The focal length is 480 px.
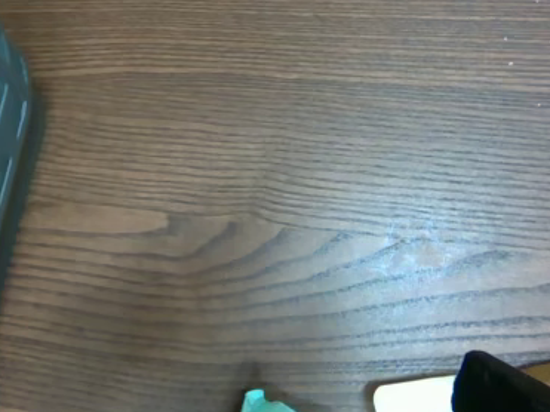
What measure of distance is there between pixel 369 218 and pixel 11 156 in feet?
0.638

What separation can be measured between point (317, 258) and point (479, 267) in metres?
0.085

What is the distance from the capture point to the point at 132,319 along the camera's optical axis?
267 millimetres

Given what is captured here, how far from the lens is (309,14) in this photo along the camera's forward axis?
0.976 feet

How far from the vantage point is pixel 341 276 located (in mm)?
271

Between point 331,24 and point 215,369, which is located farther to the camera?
point 331,24

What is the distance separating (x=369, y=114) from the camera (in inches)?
11.27

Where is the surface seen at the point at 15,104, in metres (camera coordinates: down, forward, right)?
(-0.051, 0.229, -0.131)

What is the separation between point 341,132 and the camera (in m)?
0.285

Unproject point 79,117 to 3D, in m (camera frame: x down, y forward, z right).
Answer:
(-0.055, 0.288, -0.122)

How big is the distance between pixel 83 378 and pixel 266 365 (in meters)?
0.103

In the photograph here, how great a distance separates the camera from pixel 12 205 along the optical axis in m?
0.258

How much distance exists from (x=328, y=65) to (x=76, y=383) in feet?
0.772

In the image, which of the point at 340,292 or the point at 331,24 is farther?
the point at 331,24

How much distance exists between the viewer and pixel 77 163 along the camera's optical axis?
283 millimetres

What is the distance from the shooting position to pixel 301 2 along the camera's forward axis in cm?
29.9

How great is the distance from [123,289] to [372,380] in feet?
0.476

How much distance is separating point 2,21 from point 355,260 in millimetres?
273

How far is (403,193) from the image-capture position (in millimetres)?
278

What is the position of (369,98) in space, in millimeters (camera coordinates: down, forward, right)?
(-63, 288, 54)
